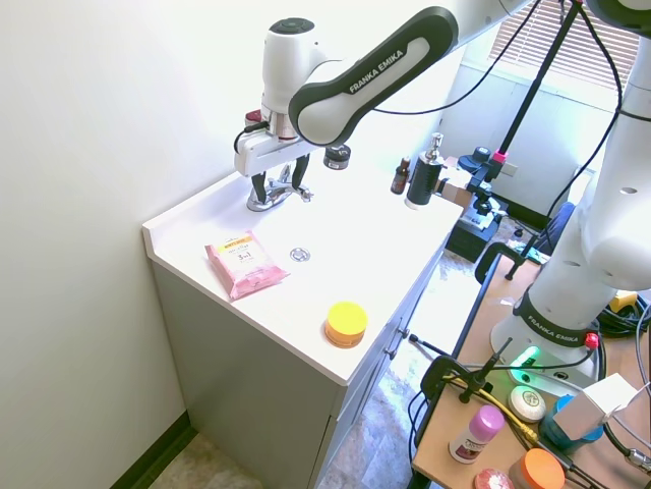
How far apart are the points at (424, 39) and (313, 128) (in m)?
0.185
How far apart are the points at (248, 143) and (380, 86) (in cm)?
26.8
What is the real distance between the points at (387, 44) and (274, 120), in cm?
25.5
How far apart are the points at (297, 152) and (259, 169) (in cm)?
8.8
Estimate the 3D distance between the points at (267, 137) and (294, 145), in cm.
7.4
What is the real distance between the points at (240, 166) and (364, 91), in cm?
28.9
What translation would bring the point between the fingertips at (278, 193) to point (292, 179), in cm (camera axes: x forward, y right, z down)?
1.1, 3.0, -3.1
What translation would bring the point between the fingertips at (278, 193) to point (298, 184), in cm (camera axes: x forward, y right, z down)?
0.9, 4.4, -1.9
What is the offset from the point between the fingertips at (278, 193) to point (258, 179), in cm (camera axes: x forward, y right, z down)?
-8.7, -2.8, -1.5
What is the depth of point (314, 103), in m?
0.562
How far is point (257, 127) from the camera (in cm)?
70.2
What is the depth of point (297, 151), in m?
0.793
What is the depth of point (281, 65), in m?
0.620
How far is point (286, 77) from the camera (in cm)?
63.2
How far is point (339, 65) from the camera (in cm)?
61.6
